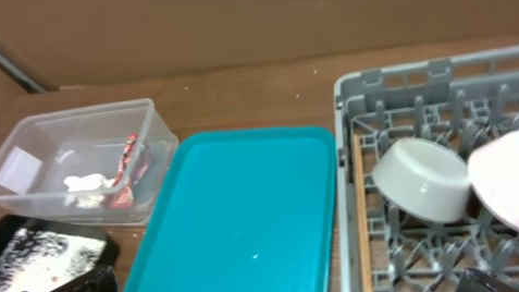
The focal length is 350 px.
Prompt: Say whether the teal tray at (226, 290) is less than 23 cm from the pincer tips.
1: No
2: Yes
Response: 1

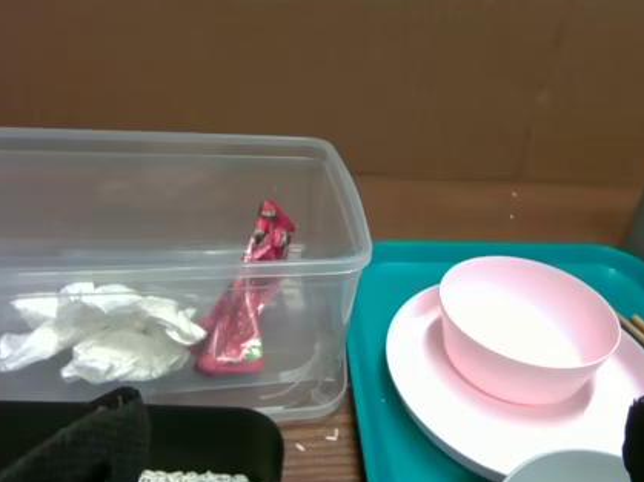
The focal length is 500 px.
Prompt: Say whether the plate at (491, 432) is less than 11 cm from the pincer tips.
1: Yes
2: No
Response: 2

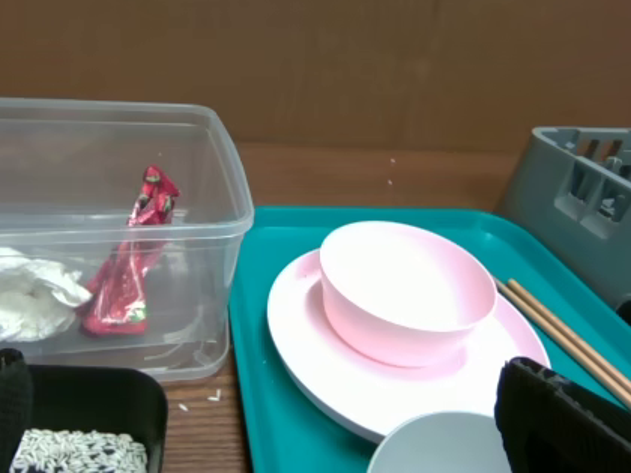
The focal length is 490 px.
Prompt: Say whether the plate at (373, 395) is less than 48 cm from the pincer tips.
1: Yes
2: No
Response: 1

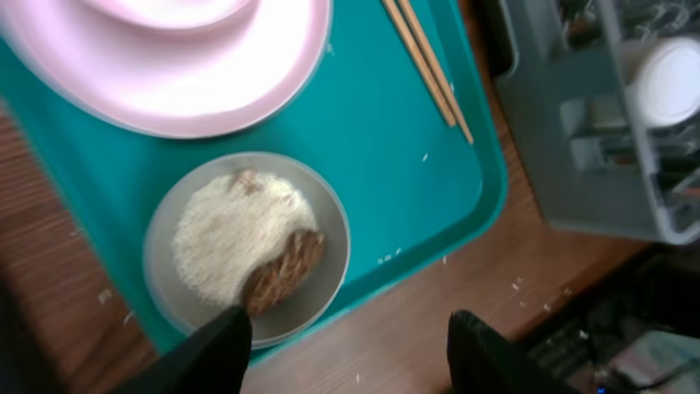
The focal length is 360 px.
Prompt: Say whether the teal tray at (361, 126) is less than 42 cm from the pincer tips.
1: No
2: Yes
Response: 2

